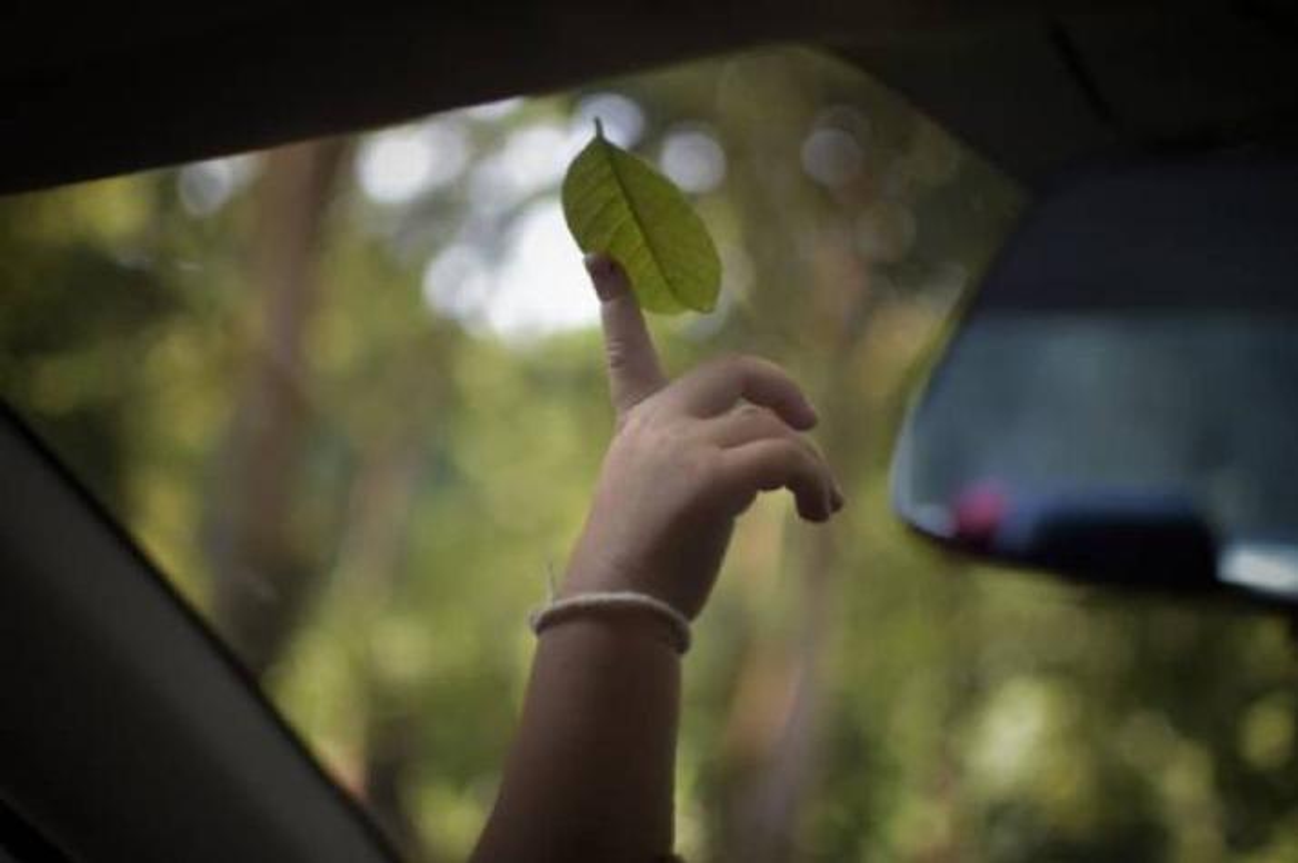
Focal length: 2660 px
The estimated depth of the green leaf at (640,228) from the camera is 81.1 cm.
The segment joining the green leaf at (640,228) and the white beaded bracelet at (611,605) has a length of 11.6 cm.
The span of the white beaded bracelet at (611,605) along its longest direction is 4.7 cm.
